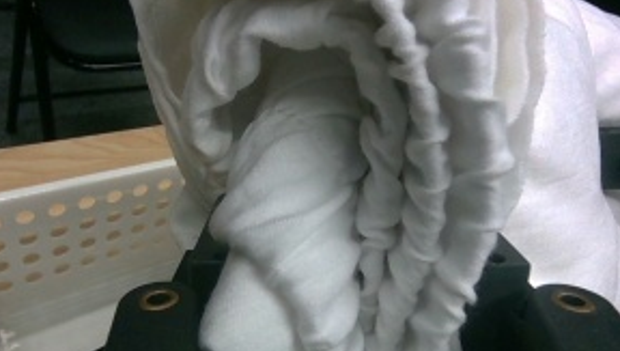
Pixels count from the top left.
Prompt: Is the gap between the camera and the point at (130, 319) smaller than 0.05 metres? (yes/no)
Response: No.

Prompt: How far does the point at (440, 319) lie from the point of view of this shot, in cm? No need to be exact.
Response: 7 centimetres.

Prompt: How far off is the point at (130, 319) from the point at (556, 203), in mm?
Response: 124 millimetres.

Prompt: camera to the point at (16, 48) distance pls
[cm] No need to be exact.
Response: 91 centimetres.

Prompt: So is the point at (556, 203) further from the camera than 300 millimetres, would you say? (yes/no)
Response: No.

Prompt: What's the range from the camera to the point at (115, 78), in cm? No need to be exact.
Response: 139 centimetres.

